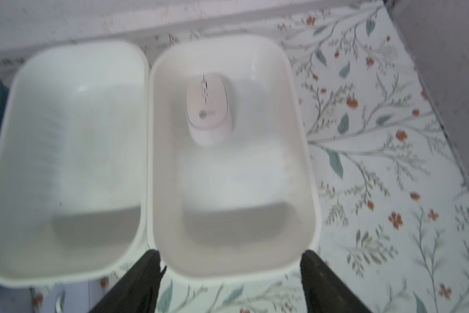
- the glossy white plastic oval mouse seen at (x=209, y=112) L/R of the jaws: Left
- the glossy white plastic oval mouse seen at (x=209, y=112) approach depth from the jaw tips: 0.182 m
